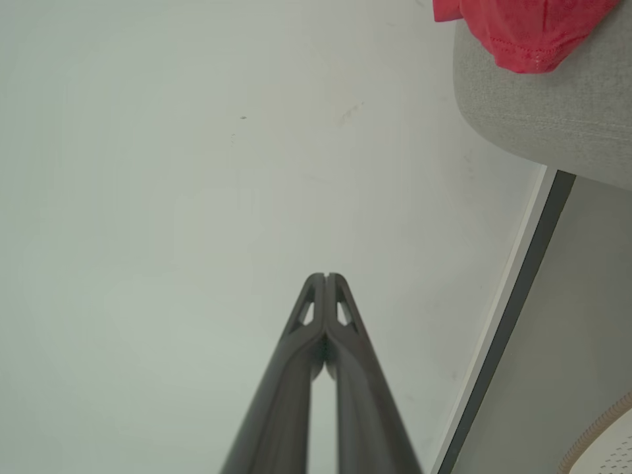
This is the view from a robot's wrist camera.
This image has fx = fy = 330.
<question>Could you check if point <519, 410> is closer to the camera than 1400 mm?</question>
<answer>Yes</answer>
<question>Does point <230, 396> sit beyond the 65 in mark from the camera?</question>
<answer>No</answer>
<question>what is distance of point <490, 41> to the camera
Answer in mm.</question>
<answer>209 mm</answer>
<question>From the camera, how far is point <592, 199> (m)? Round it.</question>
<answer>0.54 m</answer>
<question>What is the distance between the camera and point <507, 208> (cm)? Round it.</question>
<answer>60 cm</answer>
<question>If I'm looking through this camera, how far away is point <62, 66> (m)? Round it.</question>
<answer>0.49 m</answer>
